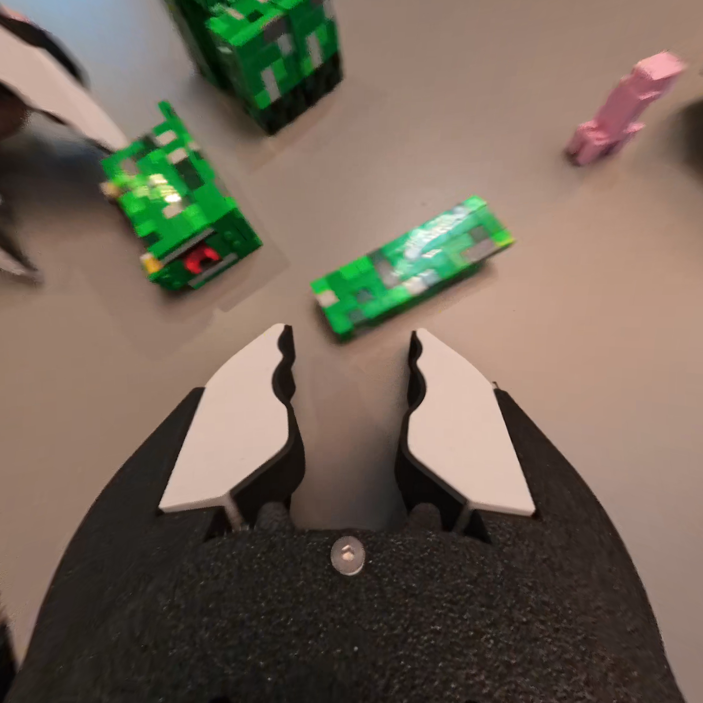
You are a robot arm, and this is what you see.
In camera coordinates, the body block at (178, 213) has a depth of 5.9 in.
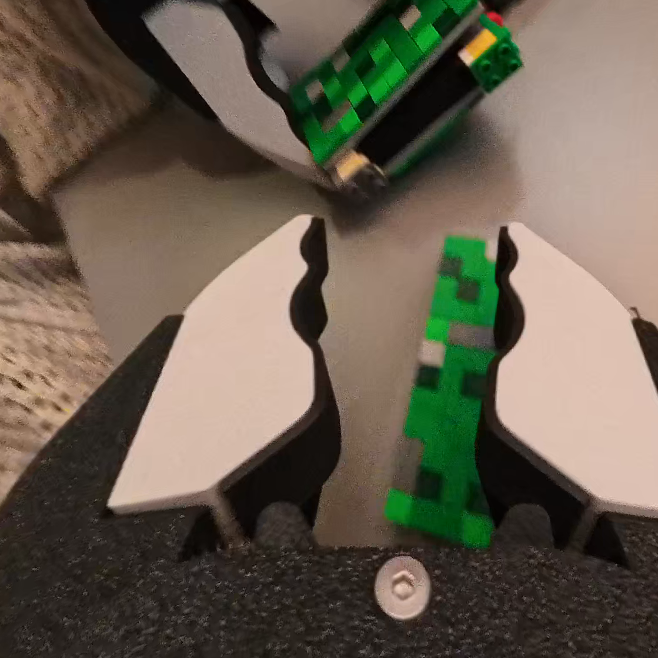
In camera coordinates, the spot at (474, 198) has a depth of 7.4 in.
